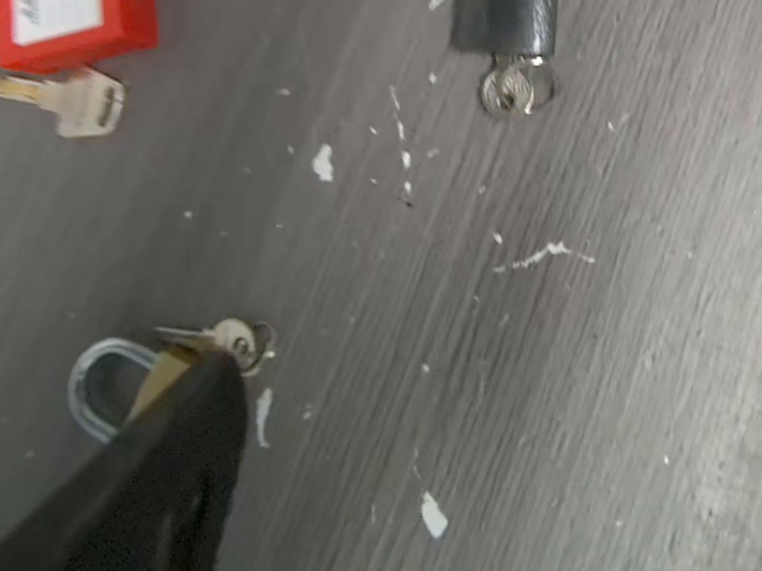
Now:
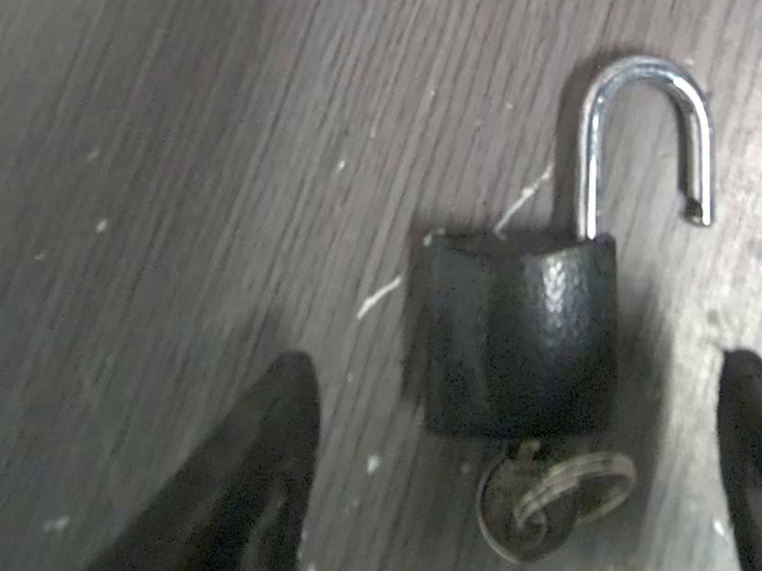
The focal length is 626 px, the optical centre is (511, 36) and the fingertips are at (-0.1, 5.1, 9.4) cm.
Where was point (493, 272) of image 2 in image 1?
out of view
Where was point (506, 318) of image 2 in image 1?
out of view
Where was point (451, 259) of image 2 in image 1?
out of view
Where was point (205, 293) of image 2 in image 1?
out of view
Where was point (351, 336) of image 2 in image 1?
[425, 16]
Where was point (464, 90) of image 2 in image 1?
out of view
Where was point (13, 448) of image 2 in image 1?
[265, 56]
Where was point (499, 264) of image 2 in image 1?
out of view
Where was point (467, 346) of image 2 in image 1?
[479, 7]
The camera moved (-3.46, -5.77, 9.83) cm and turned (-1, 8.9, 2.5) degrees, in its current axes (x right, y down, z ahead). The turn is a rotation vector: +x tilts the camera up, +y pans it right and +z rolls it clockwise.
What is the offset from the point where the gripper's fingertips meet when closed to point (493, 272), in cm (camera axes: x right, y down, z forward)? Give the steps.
Match in image 1: out of view, so can't triangulate
Estimated depth ≈ 10.1 cm
Right of the camera ≈ -0.3 cm
Down from the camera ≈ 3.6 cm
From the fingertips = (right, down, depth) - fingertips = (-0.3, 3.6, 10.1) - (-0.1, 5.1, 9.4) = (-0.2, -1.5, 0.7) cm
Between the fingers? maybe
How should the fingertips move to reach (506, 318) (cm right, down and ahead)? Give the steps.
Match in image 1: out of view, so can't triangulate
Estimated depth ≈ 10.0 cm
Right of the camera ≈ -0.1 cm
Down from the camera ≈ 4.2 cm
From the fingertips = (right, down, depth) - fingertips = (-0.1, 4.2, 10.0) - (-0.1, 5.1, 9.4) = (0.0, -0.9, 0.6) cm
Between the fingers? maybe
